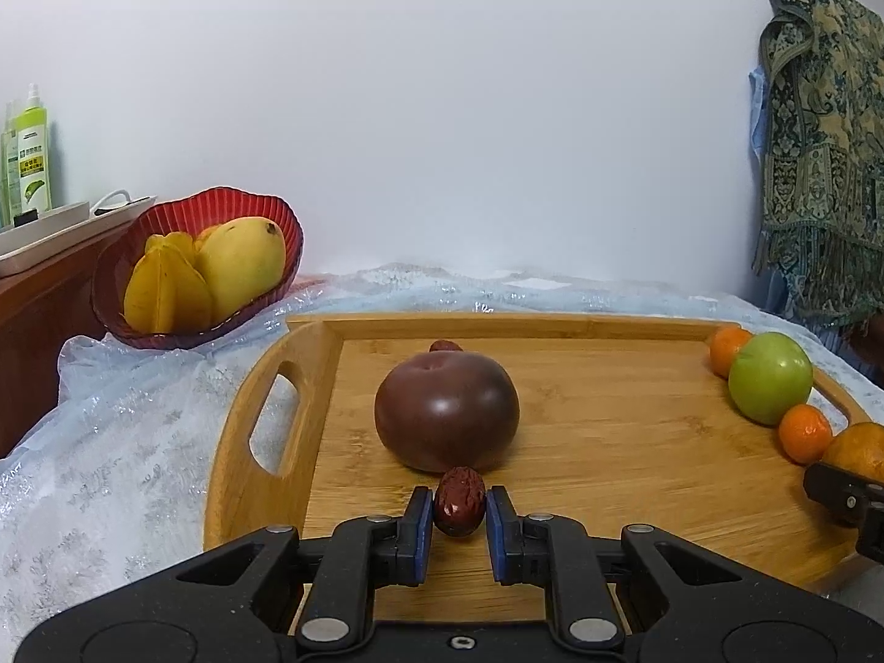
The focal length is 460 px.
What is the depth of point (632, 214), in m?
0.623
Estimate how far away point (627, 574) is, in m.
0.089
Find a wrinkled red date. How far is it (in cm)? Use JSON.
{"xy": [460, 508], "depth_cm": 15.0}
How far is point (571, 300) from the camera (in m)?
0.447
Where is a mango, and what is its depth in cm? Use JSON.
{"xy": [244, 261], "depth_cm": 33.0}
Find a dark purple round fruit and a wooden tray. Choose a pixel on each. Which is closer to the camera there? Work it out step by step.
Dark purple round fruit: pixel (447, 411), depth ~ 18.9 cm
Wooden tray: pixel (618, 430), depth ~ 24.5 cm
Depths: 18.9 < 24.5
Closer: dark purple round fruit
